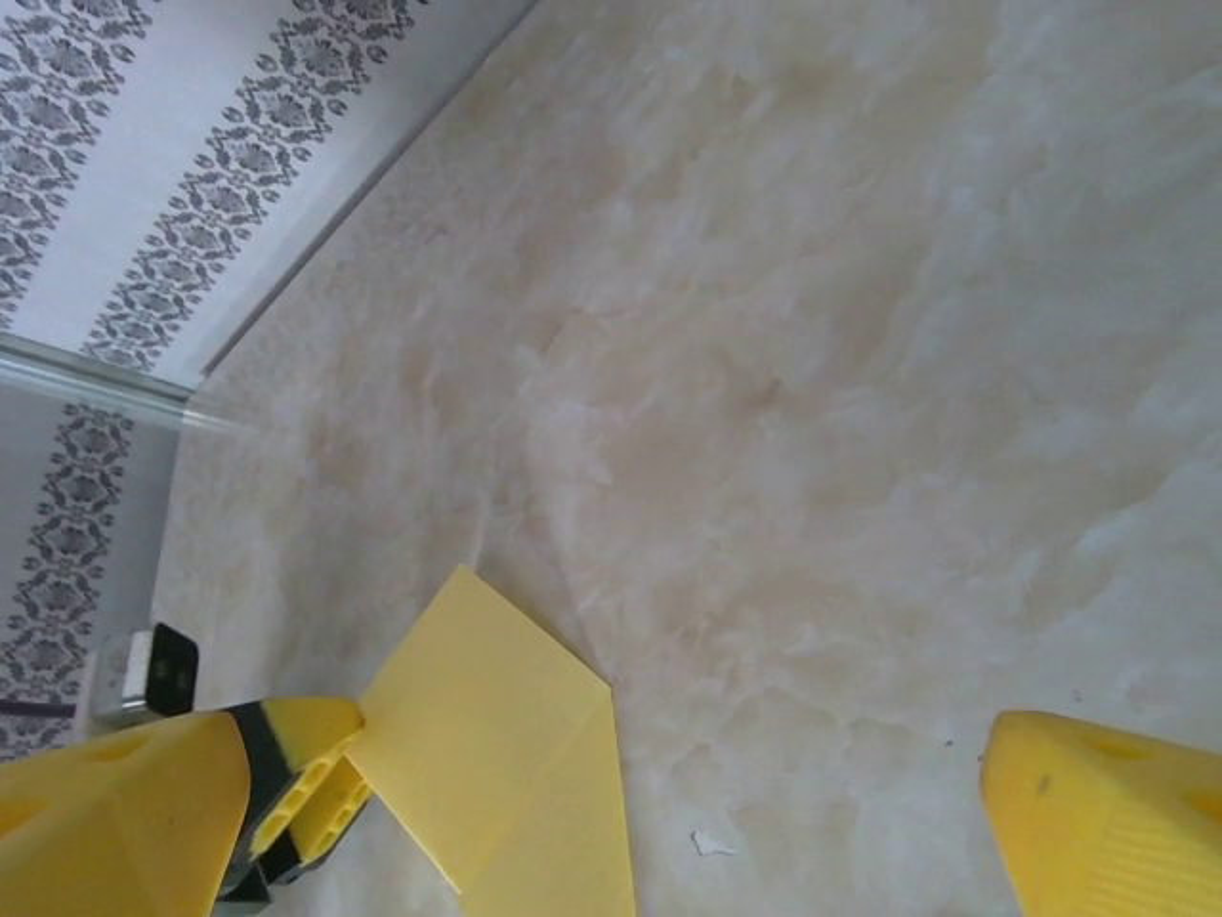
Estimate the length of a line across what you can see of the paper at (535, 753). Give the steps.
Physical size ≈ 9.8 cm
Edge pixels: (440, 868), (598, 679)
Apparent size = √((598 - 440)² + (868 - 679)²) = 246 px
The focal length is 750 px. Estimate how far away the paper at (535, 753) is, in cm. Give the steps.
Depth = focal length × physical size / apparent size = 750 × 9.8 / 246 = 29.9 cm
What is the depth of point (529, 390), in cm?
37.7
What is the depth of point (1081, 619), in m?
0.185
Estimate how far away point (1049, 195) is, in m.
0.217
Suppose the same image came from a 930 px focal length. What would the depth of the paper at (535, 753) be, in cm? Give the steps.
Depth = focal length × physical size / apparent size = 930 × 9.8 / 246 = 37.0 cm
